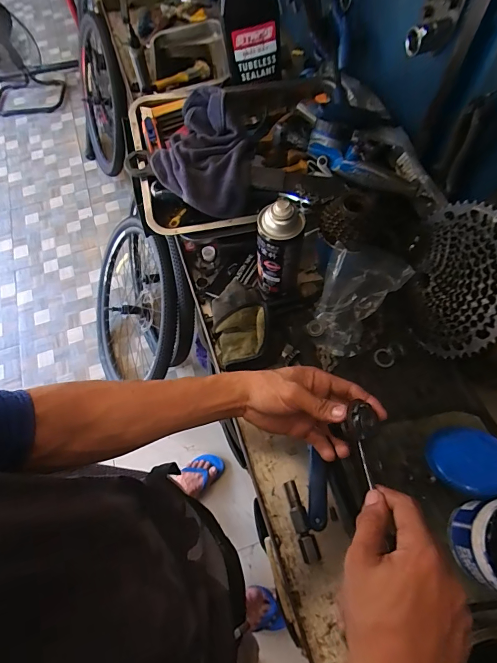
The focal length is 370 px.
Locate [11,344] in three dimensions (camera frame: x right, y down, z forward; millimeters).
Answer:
(-984, 52, 1550)

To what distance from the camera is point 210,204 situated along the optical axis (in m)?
0.577

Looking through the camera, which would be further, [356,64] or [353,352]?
[356,64]

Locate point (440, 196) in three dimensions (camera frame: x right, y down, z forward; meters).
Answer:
(0.291, -0.204, 0.566)

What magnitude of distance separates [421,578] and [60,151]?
244.6cm

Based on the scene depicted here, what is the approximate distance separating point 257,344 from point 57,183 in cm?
192.1

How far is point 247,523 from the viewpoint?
1.205 m

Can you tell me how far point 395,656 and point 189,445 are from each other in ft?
3.868

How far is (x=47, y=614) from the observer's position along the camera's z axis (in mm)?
218

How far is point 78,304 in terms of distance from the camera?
163.0cm

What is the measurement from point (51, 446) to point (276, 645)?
1.128 metres

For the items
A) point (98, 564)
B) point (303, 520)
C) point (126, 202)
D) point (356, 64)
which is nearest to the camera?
point (98, 564)

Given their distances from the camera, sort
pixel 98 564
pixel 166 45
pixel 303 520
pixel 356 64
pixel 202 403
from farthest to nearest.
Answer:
pixel 166 45, pixel 356 64, pixel 303 520, pixel 202 403, pixel 98 564

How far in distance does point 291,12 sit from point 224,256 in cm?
63.3

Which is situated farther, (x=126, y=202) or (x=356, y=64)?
(x=126, y=202)

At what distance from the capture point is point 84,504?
1.038ft

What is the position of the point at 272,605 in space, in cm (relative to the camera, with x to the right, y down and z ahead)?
(7.2, 81.6, 111.3)

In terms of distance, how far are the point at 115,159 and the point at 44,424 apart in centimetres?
180.4

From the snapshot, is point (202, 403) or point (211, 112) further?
point (211, 112)

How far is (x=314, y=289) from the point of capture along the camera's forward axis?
612 millimetres

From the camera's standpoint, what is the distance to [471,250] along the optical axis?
463 mm

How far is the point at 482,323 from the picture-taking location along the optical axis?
460 mm

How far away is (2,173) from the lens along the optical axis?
200.8 cm
